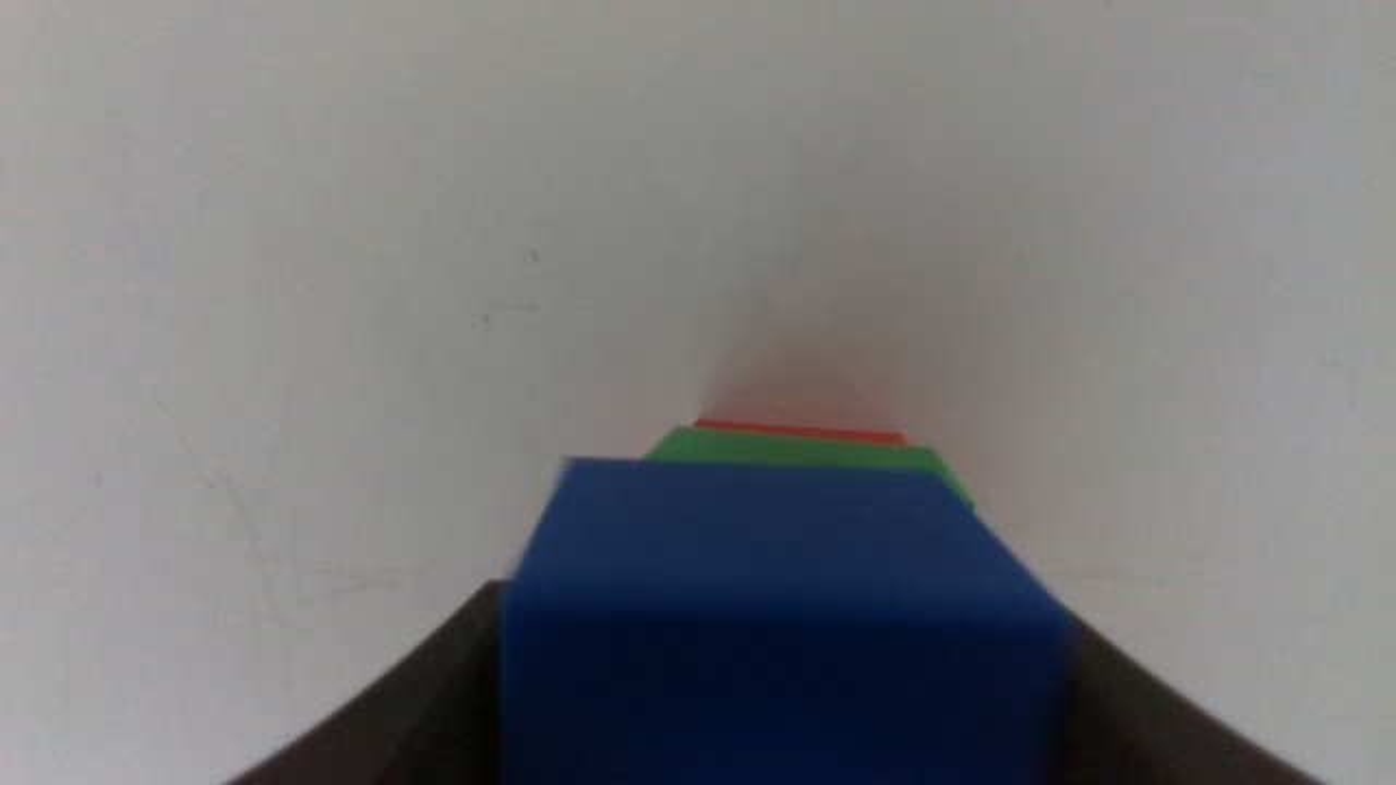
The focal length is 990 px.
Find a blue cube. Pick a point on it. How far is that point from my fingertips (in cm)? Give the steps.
Where the fingertips would meet: at (753, 653), depth ≈ 11.9 cm
Blue cube: at (781, 624), depth ≈ 10.3 cm
Forward = object depth - fingertip depth = 10.3 - 11.9 = -1.6 cm
Right of the fingertips ≈ 0.2 cm
Down from the fingertips ≈ -0.7 cm
Distance = √(forward² + right² + down²) = √((-1.6)² + 0.2² + (-0.7)²) = 1.8 cm
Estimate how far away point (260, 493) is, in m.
0.26
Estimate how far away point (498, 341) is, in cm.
24.7
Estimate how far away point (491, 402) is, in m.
0.25
